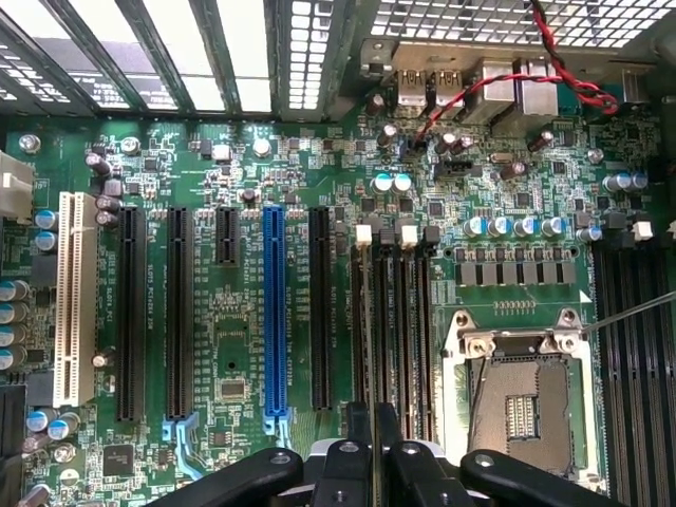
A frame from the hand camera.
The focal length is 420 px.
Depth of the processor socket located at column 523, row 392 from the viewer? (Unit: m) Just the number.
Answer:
0.199
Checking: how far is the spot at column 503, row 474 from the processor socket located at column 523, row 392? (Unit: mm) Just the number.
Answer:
123
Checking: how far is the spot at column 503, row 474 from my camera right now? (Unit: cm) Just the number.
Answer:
8.9
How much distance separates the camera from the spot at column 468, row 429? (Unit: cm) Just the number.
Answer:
19.4
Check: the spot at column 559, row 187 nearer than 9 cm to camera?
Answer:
no
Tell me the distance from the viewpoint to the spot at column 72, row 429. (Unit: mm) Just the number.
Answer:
169
